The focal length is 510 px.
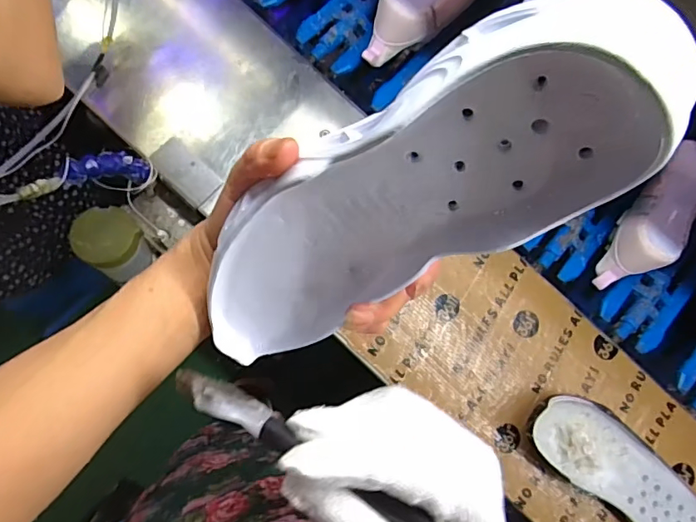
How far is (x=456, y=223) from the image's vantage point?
22.5cm

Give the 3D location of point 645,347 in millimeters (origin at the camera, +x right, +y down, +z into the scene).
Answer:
(398, 115, 676)

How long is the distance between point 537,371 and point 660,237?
0.703 ft

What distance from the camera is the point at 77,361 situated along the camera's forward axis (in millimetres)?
270

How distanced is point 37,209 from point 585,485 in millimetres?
858

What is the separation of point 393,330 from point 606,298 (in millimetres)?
298

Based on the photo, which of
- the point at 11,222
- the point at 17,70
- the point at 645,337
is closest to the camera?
the point at 17,70

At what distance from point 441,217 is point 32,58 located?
0.43 m

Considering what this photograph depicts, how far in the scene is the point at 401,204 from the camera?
23.7cm

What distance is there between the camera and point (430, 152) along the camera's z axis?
212 millimetres

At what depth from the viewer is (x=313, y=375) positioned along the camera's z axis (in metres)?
1.02

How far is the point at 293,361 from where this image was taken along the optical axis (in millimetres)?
1103

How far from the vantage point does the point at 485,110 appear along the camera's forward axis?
191 mm

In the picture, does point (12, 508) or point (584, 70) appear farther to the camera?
point (12, 508)

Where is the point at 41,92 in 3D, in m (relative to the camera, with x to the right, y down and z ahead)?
(-0.285, -0.157, 0.481)

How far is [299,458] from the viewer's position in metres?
0.24

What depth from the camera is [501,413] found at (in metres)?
0.62

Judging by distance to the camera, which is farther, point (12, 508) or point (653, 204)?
point (653, 204)

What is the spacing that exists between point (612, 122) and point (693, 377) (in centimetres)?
64.5

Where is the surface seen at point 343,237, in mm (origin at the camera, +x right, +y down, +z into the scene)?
(-2, -12, 269)

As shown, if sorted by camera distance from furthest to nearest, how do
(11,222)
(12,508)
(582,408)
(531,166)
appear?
(11,222) > (582,408) > (12,508) > (531,166)

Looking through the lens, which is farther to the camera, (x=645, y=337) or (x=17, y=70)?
(x=645, y=337)

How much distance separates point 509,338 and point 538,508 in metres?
0.20
